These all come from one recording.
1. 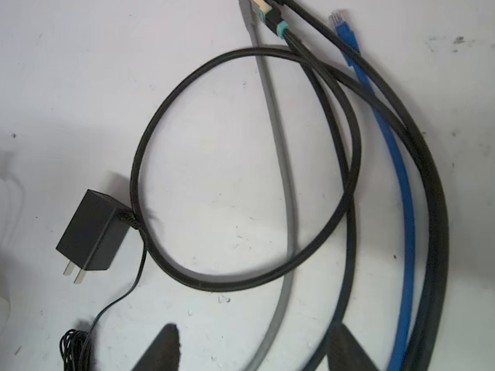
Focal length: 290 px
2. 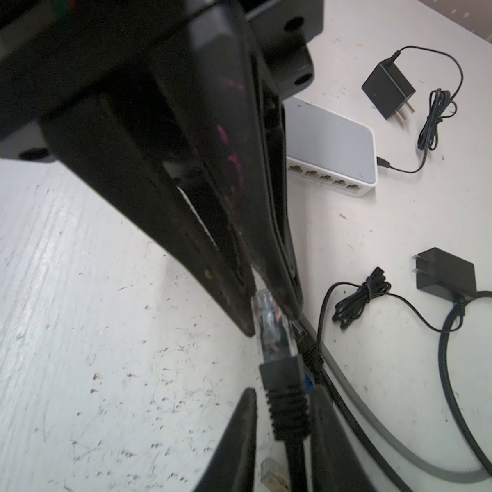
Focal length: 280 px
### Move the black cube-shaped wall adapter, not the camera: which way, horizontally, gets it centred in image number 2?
Left.

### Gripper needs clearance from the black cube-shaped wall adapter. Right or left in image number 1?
Right.

